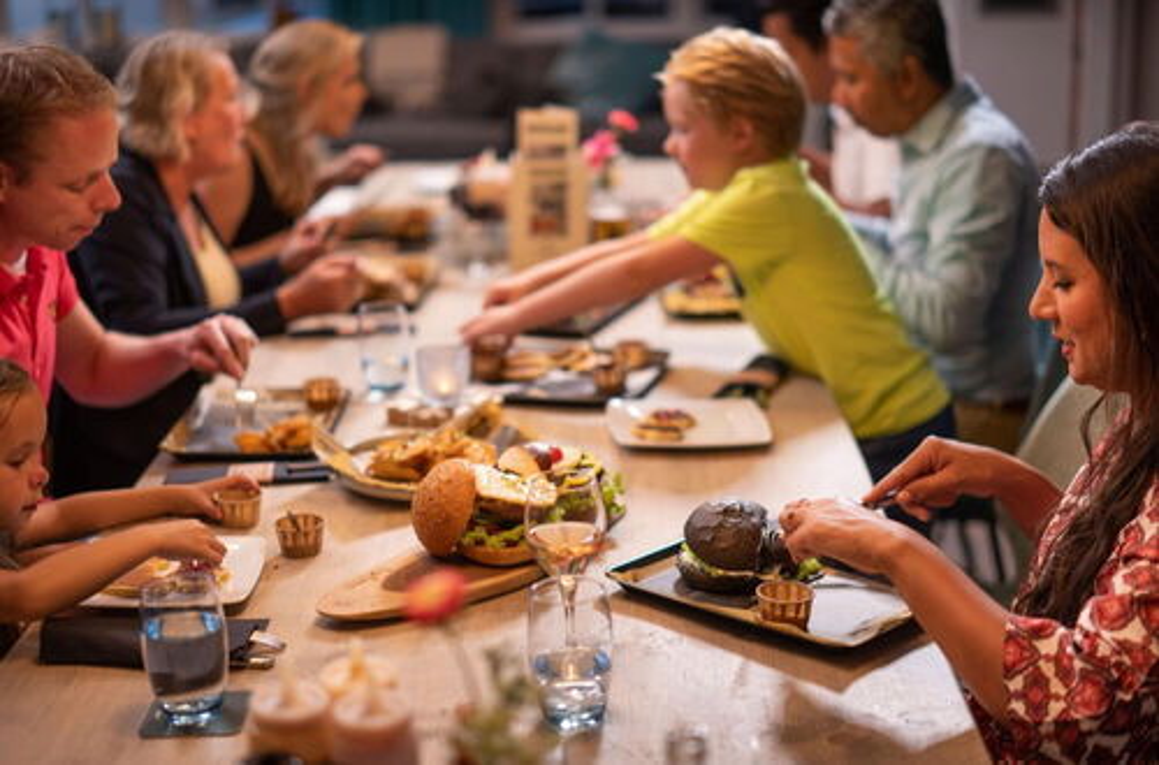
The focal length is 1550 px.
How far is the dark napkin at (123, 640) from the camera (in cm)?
161.6
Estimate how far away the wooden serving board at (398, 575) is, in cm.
175.6
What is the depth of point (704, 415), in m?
2.389
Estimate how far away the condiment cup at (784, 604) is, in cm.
162.4
